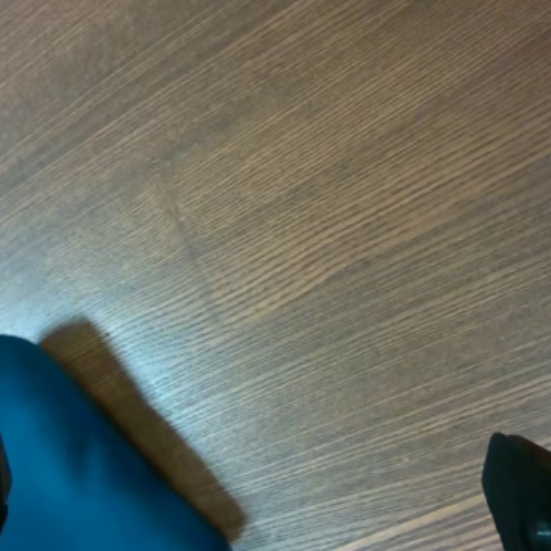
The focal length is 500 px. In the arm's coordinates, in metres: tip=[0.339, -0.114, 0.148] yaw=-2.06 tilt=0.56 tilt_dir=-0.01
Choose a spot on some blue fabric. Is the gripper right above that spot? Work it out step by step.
Blue fabric: pixel (94, 502)
Where the gripper would land: (348, 363)
Error right in the picture ~ -0.129 m
Error up in the picture ~ -0.074 m
Picture right, in the arm's axes = (cos(yaw), sin(yaw)) = (cos(-2.06), sin(-2.06)) = (-0.470, -0.883)
Picture up, in the arm's axes = (-sin(yaw), cos(yaw)) = (0.883, -0.470)
Move = error right * picture right + error up * picture up = -0.129 * (-0.470, -0.883) + (-0.074) * (0.883, -0.470) = (-0.005, 0.149) m
Goal = tip + move = (0.339, -0.114) + (-0.005, 0.149) = (0.334, 0.035) m
Distance to move = sqrt((-0.005)**2 + 0.149**2) = 0.149 m
Lined up (within 0.02 m)? 0.149 >= 0.02, so no
